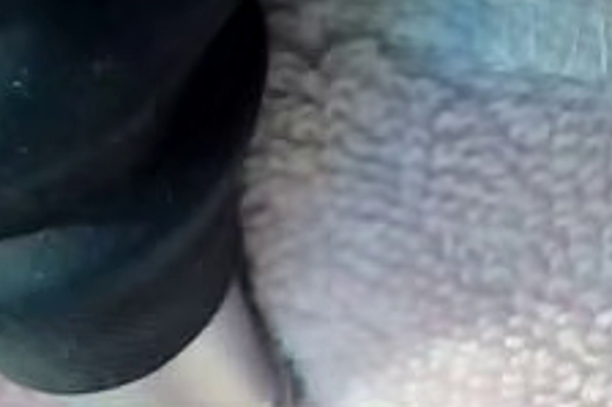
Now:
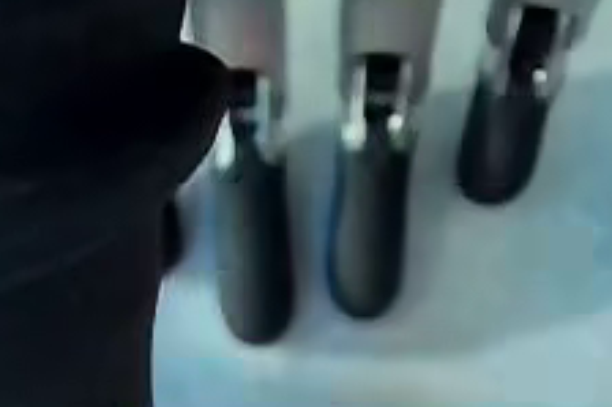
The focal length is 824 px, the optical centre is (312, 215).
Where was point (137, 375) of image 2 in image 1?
on the gripper
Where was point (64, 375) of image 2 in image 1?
on the gripper
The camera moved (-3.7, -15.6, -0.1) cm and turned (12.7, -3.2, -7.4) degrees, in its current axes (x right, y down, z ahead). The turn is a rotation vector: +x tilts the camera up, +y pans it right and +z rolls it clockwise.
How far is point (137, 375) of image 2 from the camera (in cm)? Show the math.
Same point in image 1: it moves with the camera, so can't triangulate
Estimated depth ≈ 7.2 cm
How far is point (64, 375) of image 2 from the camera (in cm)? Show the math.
Same point in image 1: it moves with the camera, so can't triangulate
Estimated depth ≈ 6.6 cm
